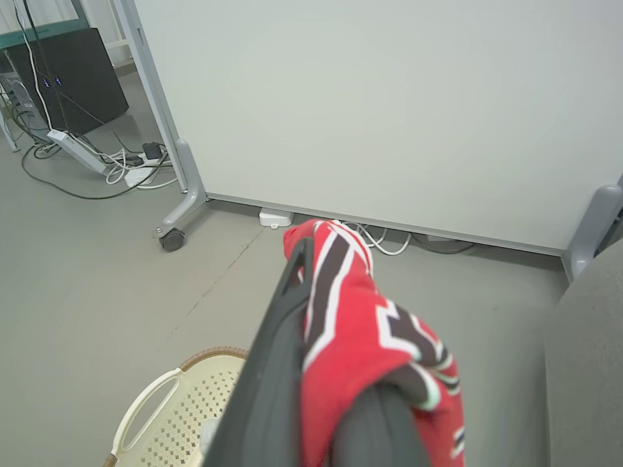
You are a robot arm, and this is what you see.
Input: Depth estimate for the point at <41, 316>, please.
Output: 73.0 centimetres
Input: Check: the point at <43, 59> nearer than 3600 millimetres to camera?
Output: yes
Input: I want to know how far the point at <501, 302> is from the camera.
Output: 64.4 centimetres
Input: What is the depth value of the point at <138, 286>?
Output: 77.7 centimetres
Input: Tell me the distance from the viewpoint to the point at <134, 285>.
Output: 78.2 centimetres
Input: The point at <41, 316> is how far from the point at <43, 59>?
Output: 137.7 centimetres
